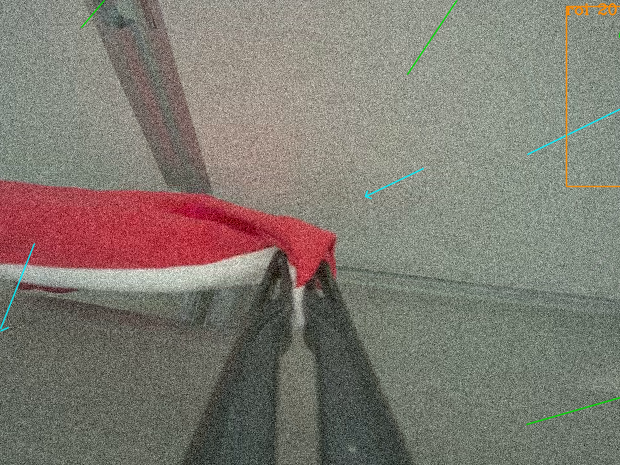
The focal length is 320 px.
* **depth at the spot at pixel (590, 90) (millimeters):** 318
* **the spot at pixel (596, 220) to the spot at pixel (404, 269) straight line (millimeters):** 268
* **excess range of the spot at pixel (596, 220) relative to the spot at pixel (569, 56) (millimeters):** 153
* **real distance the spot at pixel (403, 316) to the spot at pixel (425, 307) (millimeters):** 40
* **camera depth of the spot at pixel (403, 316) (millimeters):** 492
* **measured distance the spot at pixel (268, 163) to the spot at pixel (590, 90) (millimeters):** 344
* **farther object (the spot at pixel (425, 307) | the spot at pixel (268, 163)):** spot at pixel (425, 307)
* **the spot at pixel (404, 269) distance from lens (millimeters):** 578
